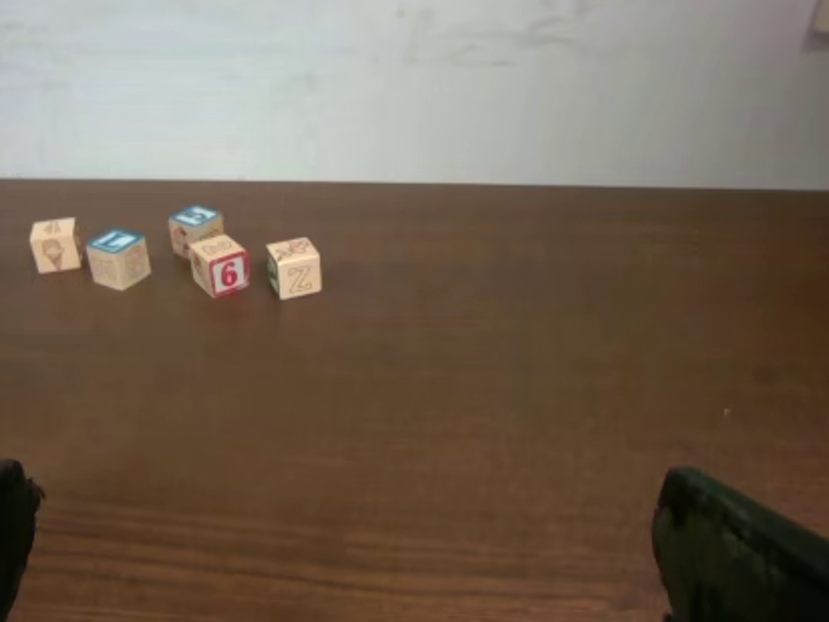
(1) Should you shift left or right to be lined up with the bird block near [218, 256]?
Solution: Left
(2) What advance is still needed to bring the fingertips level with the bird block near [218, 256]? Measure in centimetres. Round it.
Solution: 33 cm
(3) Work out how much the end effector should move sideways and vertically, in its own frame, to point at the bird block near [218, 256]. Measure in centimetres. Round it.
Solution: Left by 9 cm, down by 11 cm
